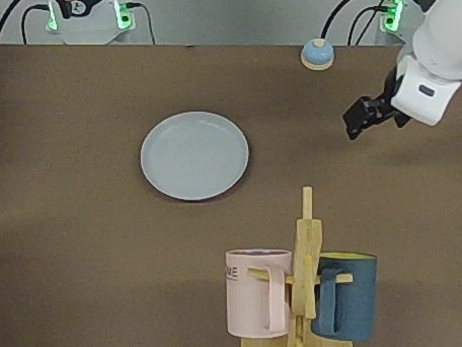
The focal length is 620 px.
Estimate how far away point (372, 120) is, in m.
0.925
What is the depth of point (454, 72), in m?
0.783
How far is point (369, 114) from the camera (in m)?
0.888
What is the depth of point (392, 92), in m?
0.873
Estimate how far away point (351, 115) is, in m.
0.919
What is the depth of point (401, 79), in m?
0.812
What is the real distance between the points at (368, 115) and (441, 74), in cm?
13.2
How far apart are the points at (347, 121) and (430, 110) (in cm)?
16.0
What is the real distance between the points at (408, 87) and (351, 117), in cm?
14.6
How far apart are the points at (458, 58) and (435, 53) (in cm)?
3.1
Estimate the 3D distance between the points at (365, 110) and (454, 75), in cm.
14.5
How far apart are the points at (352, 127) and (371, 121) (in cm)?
3.2
